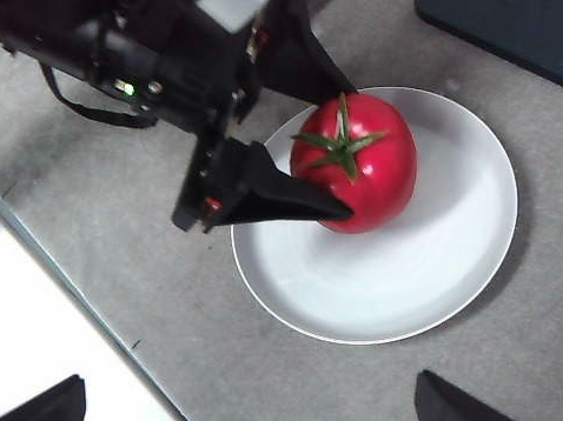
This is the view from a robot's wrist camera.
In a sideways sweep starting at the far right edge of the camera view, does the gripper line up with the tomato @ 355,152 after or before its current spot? before
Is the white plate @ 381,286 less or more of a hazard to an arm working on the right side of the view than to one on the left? more
